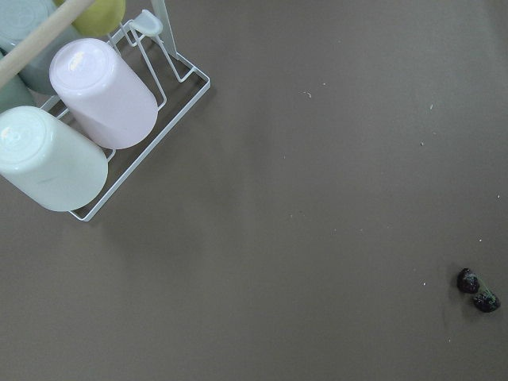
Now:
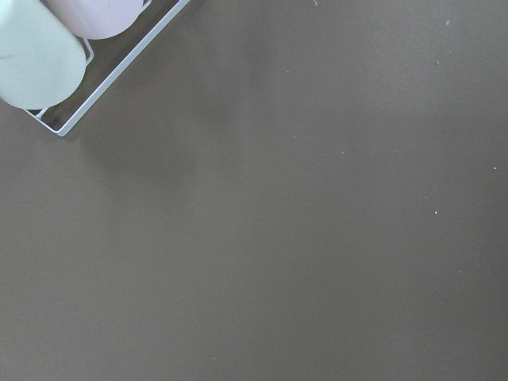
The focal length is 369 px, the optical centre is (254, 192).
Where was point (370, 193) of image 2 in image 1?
[363, 267]
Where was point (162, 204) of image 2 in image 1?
[173, 281]
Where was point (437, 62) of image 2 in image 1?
[422, 143]
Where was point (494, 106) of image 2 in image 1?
[479, 182]
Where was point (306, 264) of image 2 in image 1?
[304, 336]
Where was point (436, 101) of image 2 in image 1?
[422, 179]
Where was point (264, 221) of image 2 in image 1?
[265, 295]
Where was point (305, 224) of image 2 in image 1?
[303, 297]
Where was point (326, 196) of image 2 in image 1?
[322, 271]
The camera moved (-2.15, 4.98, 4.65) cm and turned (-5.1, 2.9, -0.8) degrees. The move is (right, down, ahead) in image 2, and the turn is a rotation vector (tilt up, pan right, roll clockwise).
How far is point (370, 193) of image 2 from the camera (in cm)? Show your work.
In image 1: (363, 267)
Lens distortion: small
With the camera's turn undone = (363, 267) rotated by (5.1, -2.9, 0.8) degrees = (341, 234)
Disparity in y = 234 - 193 = 41 px
Pixels from centre = 234 - 192 = 42 px
Depth = (focal length × move down - pixels from centre × move ahead) / disparity = (369 × 4.98 - 42 × 4.65) / 41 = (1837.62 - 195.3) / 41 = 1642.32 / 41 = 40.1 cm
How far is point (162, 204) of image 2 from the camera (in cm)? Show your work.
In image 1: (173, 281)
Lens distortion: small
With the camera's turn undone = (173, 281) rotated by (5.1, -2.9, 0.8) degrees = (154, 247)
Disparity in y = 247 - 204 = 43 px
Pixels from centre = 247 - 192 = 55 px
Depth = (focal length × move down - pixels from centre × move ahead) / disparity = (369 × 4.98 - 55 × 4.65) / 43 = (1837.62 - 255.75) / 43 = 1581.87 / 43 = 36.8 cm
